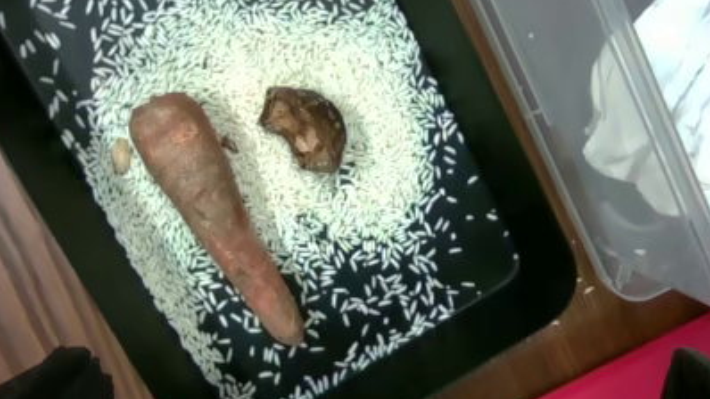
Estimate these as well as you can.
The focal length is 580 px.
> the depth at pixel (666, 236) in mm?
225 millimetres
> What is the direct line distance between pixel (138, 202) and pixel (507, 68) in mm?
186 millimetres
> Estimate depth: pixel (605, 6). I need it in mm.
189 millimetres
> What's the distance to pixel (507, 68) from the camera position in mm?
281 millimetres
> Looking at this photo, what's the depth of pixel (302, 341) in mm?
285 millimetres
